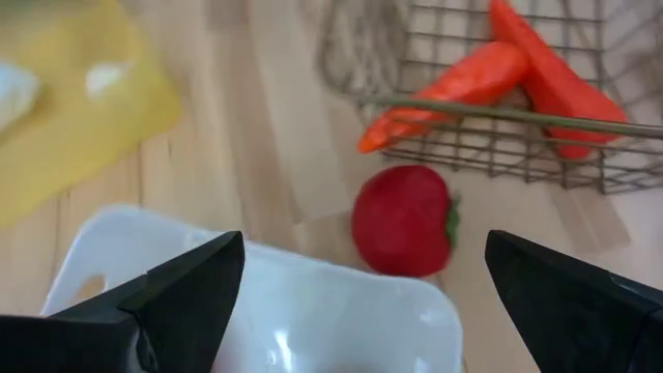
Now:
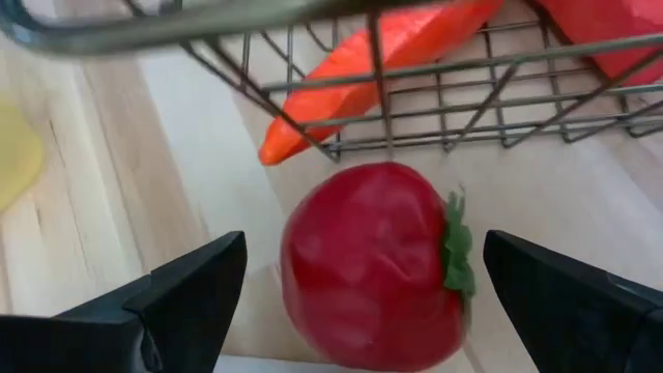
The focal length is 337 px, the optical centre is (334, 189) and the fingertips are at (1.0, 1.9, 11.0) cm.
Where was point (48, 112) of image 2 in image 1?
[187, 80]
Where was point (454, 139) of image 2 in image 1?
[461, 164]
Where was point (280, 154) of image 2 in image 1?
[369, 149]
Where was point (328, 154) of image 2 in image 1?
[382, 155]
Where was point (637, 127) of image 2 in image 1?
[569, 183]
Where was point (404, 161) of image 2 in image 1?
[433, 169]
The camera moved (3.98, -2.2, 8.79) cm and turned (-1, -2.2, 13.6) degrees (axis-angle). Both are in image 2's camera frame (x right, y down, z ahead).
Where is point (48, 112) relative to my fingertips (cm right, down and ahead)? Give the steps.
In image 1: (187, 80)
Lens distortion: small
Corrected for the turn = (187, 80) rotated by (1, 2.2, -13.6) degrees = (180, 111)
Disparity in x = 180 - 48 = 132 px
Pixels from centre = 180 - 334 = -154 px
Depth = (focal length * move right - pixels from centre * move ahead) / disparity = (337 * 3.98 - (-154) * 8.79) / 132 = (1341.26 - (-1353.66)) / 132 = 2694.92 / 132 = 20.4 cm
Right of the camera ~ -17.6 cm
Down from the camera ~ -4.7 cm
From the fingertips = (right, down, depth) - fingertips = (-17.6, -4.7, 20.4) - (1.0, 1.9, 11.0) = (-18.6, -6.6, 9.4) cm
Between the fingers? no
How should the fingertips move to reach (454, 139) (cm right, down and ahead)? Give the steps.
In image 1: (461, 164)
Lens distortion: small
Corrected for the turn = (461, 164) rotated by (1, 2.2, -13.6) degrees = (466, 126)
Disparity in y = 126 - 139 = -13 px
Pixels from centre = 126 - 189 = -63 px
Depth = (focal length * move down - pixels from centre * move ahead) / disparity = (337 * (-2.2) - (-63) * 8.79) / (-13) = (-741.4 - (-553.77)) / (-13) = -187.63 / (-13) = 14.4 cm
Right of the camera = (x - centre x) * depth / focal length = (454 - 334) * 14.4 / 337 = 5.1 cm
Down from the camera = (y - centre y) * depth / focal length = (139 - 189) * 14.4 / 337 = -2.1 cm
From the fingertips = (right, down, depth) - fingertips = (5.1, -2.1, 14.4) - (1.0, 1.9, 11.0) = (4.1, -4.0, 3.4) cm
Between the fingers? no
